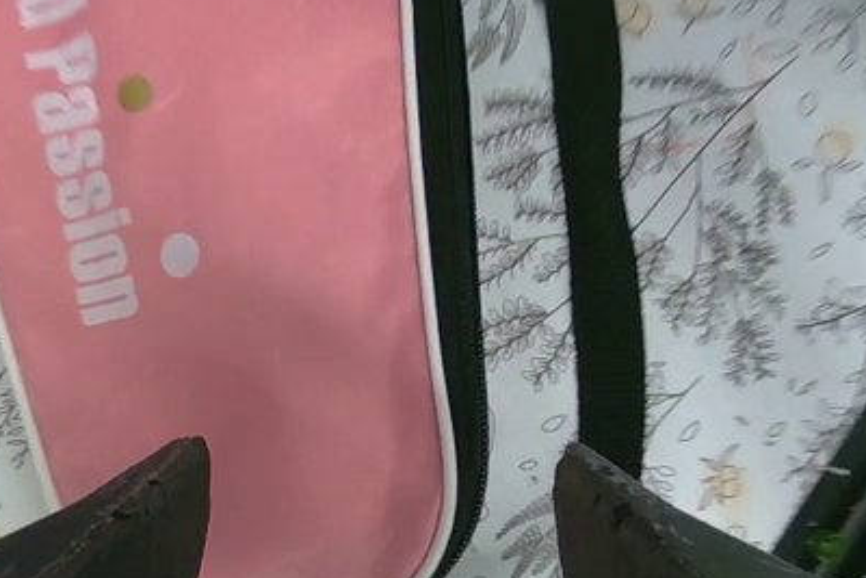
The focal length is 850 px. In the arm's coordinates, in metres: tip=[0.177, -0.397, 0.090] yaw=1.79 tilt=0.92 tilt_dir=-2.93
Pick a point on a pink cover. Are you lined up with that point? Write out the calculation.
Pink cover: at (200, 254)
Spot straight below the gripper: (377, 449)
Error right in the image ≈ -0.041 m
Error up in the image ≈ 0.045 m
Image right, in the arm's axes = (cos(yaw), sin(yaw)) = (cos(1.79), sin(1.79)) = (-0.217, 0.976)
Image up, in the arm's axes = (-sin(yaw), cos(yaw)) = (-0.976, -0.217)
Move = error right · image right + error up · image up = -0.041 · (-0.217, 0.976) + 0.045 · (-0.976, -0.217) = (-0.035, -0.050) m
Target = tip + move = (0.177, -0.397) + (-0.035, -0.050) = (0.142, -0.447) m
Distance to move = √((-0.035)² + (-0.050)²) = 0.061 m
Lined up (within 0.02 m)? 0.061 ≥ 0.02, so no
